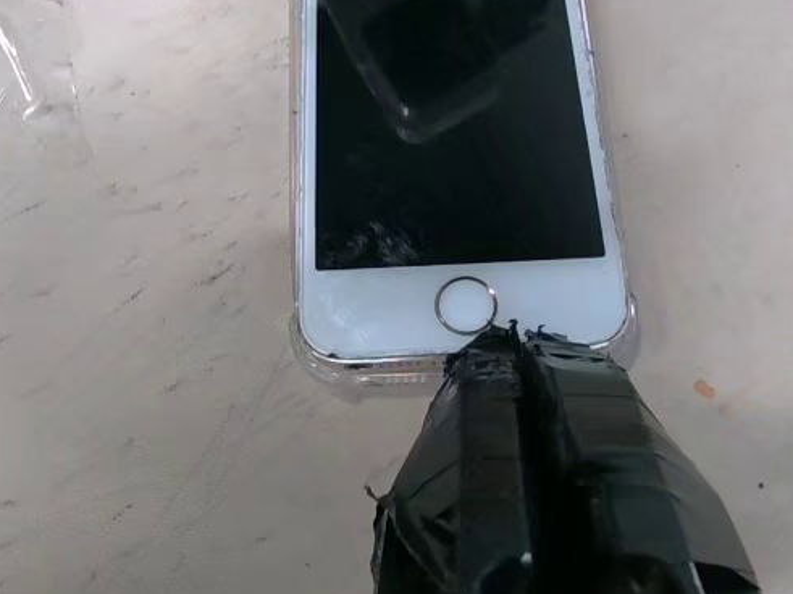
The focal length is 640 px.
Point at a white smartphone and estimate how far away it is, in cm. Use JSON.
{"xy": [454, 215], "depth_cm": 11.7}
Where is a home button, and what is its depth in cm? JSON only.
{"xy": [465, 301], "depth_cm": 11.3}
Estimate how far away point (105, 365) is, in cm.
11.5
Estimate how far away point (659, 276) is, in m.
0.118
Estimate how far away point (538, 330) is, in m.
0.112
